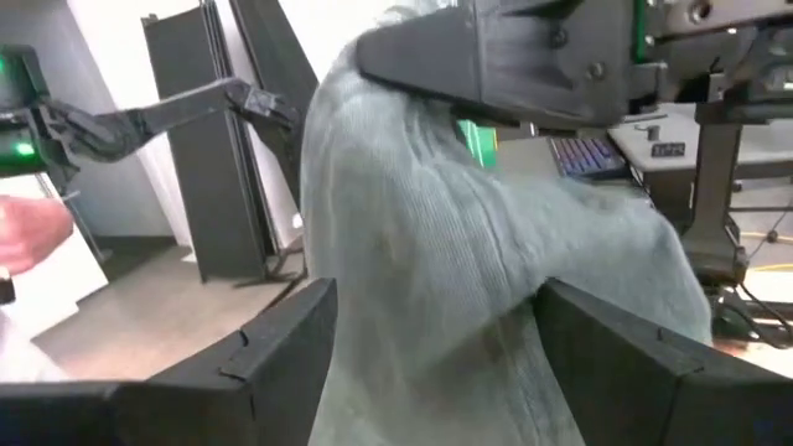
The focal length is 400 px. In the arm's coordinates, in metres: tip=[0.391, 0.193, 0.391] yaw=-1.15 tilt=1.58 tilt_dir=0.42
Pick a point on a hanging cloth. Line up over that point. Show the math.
Hanging cloth: pixel (434, 285)
Going straight down, the gripper lands at: (442, 290)
Gap right in the image ~ -0.002 m
Gap up in the image ~ -0.001 m
Image right, in the arm's axes = (cos(yaw), sin(yaw)) = (cos(-1.15), sin(-1.15)) = (0.408, -0.913)
Image up, in the arm's axes = (-sin(yaw), cos(yaw)) = (0.913, 0.408)
Move = gap right * image right + gap up * image up = -0.002 * (0.408, -0.913) + (-0.001) * (0.913, 0.408) = (-0.002, 0.001) m
Goal = tip + move = (0.391, 0.193) + (-0.002, 0.001) = (0.389, 0.194) m
Distance to move = sqrt((-0.002)**2 + 0.001**2) = 0.002 m
Lined up already (within 0.02 m)? 0.002 < 0.02, so yes
